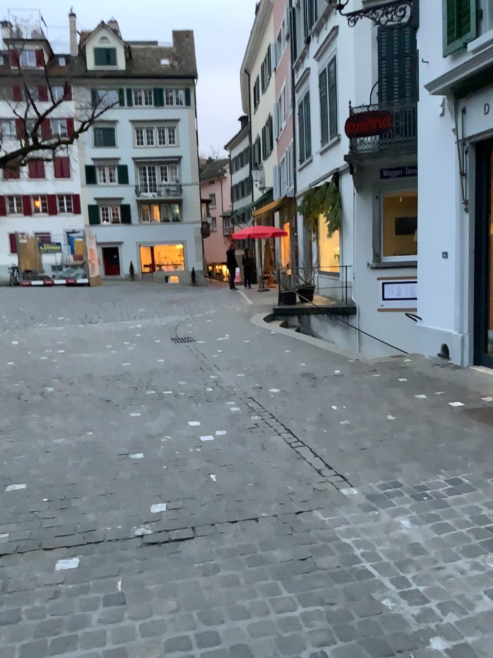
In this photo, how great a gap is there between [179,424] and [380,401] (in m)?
1.78

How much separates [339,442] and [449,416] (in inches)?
39.5

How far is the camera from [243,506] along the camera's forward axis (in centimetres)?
293

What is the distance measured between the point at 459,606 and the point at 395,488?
1.06 m

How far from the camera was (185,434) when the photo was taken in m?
4.15

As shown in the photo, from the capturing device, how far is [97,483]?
10.7 ft

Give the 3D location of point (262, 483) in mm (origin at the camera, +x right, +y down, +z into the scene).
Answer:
(98, 958, 3238)

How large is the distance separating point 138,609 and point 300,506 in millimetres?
1111

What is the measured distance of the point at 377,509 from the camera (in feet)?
9.39

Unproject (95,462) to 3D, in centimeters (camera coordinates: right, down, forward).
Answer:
(-99, 93, 359)

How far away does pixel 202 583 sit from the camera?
2221 millimetres

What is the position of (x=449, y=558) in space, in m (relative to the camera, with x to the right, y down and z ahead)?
(0.89, 1.02, 2.37)

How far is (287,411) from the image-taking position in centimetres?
468

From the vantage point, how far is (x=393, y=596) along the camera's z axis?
2123 millimetres

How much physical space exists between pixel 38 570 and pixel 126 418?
7.28ft

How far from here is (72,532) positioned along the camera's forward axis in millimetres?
2660

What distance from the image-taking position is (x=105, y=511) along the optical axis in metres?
2.88
